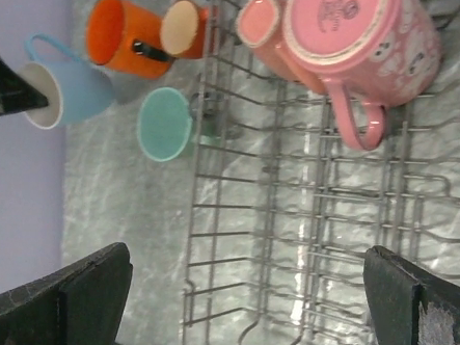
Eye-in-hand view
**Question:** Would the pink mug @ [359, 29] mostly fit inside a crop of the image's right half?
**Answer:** yes

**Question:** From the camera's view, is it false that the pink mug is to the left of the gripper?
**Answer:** yes

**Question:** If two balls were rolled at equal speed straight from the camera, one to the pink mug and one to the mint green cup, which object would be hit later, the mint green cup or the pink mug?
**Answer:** the mint green cup

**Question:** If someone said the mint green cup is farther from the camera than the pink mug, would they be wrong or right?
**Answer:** right

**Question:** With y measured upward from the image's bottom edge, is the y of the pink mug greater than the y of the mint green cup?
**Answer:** yes

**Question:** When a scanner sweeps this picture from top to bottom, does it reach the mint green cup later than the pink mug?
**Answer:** yes

